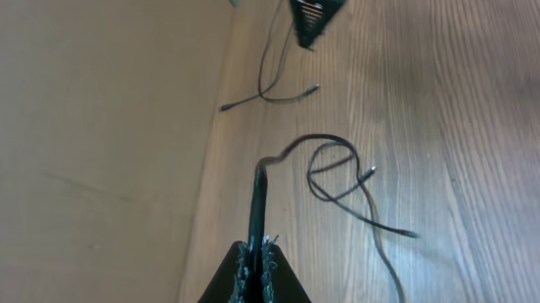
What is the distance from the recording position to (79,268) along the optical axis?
0.54 m

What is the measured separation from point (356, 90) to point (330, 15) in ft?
1.12

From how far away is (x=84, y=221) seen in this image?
1.820ft

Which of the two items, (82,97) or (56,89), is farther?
(82,97)

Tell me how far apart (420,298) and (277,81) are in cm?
54.2

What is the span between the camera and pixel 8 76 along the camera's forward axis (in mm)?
472

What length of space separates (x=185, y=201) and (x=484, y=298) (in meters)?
0.59

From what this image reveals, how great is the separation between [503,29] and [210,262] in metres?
0.72

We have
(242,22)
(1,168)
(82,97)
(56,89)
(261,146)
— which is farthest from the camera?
(242,22)

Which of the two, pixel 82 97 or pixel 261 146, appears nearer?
pixel 82 97

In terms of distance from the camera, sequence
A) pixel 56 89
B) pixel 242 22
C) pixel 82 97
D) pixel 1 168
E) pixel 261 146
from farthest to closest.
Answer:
pixel 242 22, pixel 261 146, pixel 82 97, pixel 56 89, pixel 1 168

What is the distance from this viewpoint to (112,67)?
0.62 m

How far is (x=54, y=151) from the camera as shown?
519 millimetres

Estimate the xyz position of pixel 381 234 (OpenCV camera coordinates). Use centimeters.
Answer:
(18.8, 14.0, 54.8)

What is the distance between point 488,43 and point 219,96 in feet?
2.03

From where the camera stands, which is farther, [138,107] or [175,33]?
[175,33]

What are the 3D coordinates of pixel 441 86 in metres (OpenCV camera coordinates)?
(0.312, -0.119, 0.583)

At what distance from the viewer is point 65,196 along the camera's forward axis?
0.53 meters

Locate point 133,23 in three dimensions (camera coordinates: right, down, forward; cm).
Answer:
(-29.7, -27.8, 67.2)

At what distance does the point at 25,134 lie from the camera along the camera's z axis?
0.49 metres

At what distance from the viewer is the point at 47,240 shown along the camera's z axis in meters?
0.50

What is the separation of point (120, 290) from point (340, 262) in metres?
0.42

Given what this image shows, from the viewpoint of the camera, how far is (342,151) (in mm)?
638
